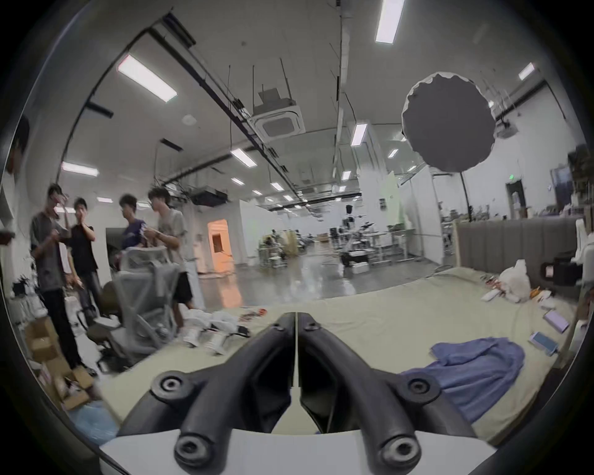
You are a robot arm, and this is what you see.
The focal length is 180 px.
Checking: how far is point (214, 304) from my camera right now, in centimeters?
About 297 centimeters.

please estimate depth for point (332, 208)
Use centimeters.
About 757 centimeters.

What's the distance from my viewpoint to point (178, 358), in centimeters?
About 56 centimeters.

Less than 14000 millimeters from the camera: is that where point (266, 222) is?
Yes.

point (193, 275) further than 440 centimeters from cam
No.

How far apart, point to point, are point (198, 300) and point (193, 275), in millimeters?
About 415 millimeters.

